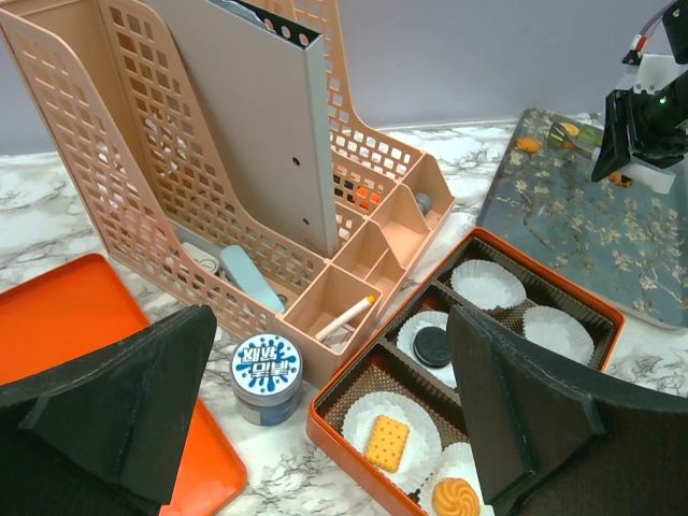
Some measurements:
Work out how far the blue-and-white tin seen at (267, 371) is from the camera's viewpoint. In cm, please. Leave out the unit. 36.7
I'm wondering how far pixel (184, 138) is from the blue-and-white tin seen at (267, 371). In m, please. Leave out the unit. 0.242
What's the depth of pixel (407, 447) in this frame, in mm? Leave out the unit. 399
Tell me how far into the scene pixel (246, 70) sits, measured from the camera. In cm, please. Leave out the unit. 30.4
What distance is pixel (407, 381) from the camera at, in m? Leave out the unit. 0.427
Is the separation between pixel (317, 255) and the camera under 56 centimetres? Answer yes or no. Yes.
